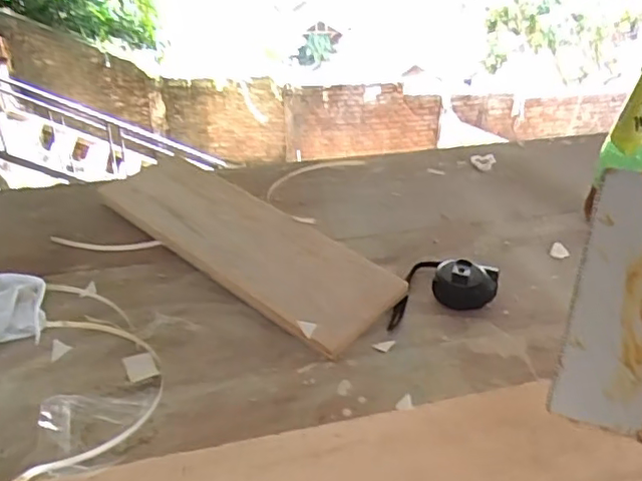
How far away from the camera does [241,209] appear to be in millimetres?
787

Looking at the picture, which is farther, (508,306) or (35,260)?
(35,260)

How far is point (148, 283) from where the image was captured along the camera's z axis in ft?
2.290

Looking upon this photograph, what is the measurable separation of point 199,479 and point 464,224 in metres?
0.477

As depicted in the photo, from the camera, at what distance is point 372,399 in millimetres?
557

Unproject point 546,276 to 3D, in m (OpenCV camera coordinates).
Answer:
(0.263, 0.042, 0.706)

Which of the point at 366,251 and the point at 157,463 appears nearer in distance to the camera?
the point at 157,463

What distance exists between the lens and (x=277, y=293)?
0.663m

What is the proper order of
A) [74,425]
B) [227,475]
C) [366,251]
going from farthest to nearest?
[366,251] → [74,425] → [227,475]

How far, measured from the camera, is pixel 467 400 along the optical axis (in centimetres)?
54.0

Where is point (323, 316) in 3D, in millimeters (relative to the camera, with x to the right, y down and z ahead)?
(3, 79, 630)

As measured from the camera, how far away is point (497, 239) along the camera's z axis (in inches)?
29.94

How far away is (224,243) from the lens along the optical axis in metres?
0.733

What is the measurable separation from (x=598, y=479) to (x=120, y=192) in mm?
658

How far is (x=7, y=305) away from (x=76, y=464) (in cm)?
22.3

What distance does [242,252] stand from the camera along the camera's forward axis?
718 mm

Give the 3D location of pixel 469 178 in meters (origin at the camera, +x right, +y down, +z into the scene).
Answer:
(0.216, -0.090, 0.878)

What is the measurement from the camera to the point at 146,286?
69.4 centimetres

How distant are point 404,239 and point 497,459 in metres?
0.333

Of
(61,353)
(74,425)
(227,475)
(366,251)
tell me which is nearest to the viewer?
(227,475)

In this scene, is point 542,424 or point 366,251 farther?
point 366,251

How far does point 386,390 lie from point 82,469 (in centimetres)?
26.9

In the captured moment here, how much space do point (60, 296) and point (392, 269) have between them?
1.238 ft
